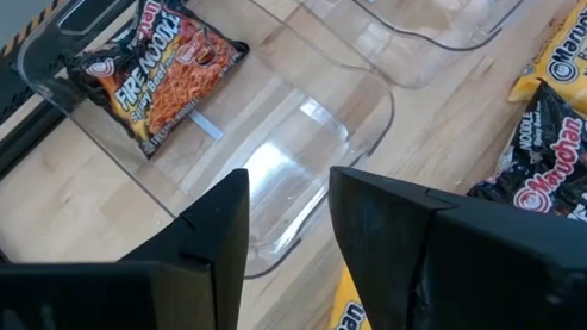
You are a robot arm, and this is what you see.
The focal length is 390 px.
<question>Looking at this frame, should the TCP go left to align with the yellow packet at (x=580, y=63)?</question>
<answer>no</answer>
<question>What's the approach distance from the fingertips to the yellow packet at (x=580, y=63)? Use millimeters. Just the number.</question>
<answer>240</answer>
